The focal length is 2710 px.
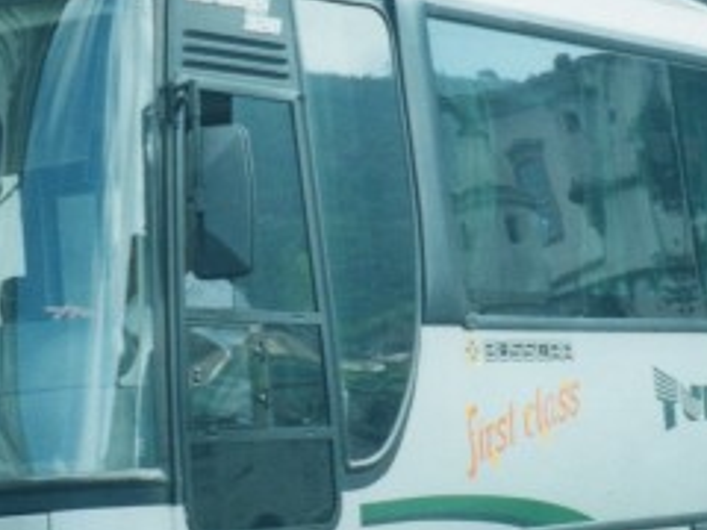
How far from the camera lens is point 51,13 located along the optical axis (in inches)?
299

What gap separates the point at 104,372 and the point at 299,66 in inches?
54.5

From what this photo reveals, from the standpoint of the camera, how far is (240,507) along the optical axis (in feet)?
24.5

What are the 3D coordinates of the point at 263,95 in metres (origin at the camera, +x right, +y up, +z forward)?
(-0.26, 0.50, 7.95)

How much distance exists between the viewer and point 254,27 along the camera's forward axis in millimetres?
7956

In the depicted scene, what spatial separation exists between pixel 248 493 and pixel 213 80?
118 cm

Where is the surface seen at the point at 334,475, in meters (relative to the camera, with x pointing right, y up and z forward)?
(-0.06, -0.62, 7.92)

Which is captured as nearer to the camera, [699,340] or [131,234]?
[131,234]

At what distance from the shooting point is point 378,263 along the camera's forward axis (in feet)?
27.4

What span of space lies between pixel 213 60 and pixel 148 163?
505 millimetres

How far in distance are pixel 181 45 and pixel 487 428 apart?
6.17 ft

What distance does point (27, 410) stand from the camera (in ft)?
23.6

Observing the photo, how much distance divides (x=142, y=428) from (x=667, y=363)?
331cm

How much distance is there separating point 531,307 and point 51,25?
2.30 m

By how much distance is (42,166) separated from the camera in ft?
24.4

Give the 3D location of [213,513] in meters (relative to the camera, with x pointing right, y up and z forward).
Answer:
(-0.38, -0.68, 7.34)

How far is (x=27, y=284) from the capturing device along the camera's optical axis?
729cm

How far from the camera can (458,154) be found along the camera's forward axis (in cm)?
893

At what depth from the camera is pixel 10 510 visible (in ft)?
23.3

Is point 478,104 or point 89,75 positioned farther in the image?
point 478,104
